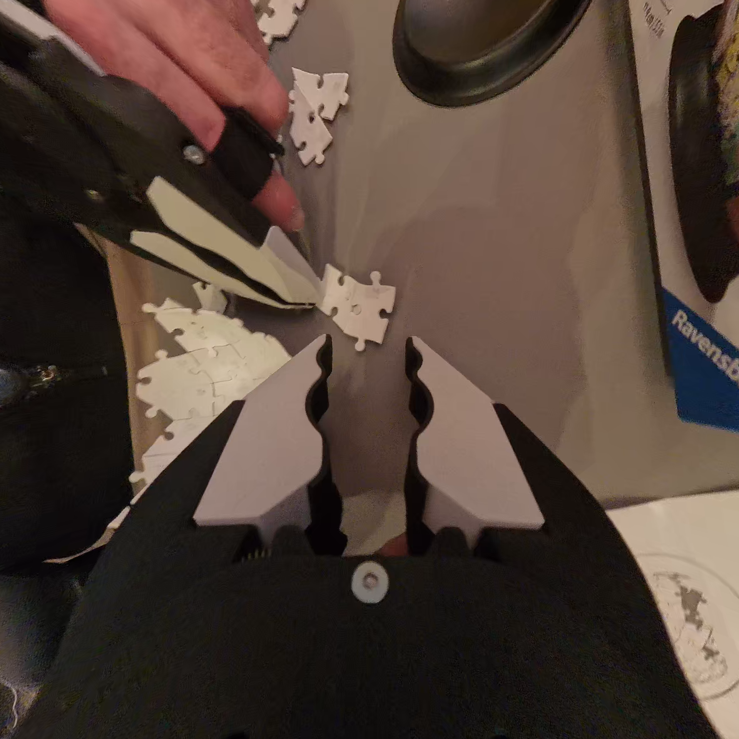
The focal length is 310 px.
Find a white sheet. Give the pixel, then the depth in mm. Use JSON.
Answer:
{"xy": [679, 580], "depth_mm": 119}

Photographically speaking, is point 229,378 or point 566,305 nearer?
point 566,305

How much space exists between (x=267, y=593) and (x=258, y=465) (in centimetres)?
3.0

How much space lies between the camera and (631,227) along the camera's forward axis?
0.123 meters

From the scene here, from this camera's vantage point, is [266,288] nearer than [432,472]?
No

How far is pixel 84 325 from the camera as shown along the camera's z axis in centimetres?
26.7

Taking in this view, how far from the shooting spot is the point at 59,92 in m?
0.087

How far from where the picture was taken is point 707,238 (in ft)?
0.298

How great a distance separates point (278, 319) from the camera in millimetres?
206

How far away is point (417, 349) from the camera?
0.120 meters

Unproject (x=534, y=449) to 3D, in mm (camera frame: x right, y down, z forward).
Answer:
(42, 20, 79)

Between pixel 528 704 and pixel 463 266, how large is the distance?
0.149m

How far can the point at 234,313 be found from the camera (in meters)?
0.224

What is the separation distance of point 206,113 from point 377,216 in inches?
3.44

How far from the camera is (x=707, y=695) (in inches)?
4.56

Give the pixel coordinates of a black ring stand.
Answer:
(480, 48)

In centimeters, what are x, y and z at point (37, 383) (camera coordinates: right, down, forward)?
(-24.3, 1.1, 22.7)

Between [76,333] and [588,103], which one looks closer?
[588,103]

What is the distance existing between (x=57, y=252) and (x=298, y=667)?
381 mm
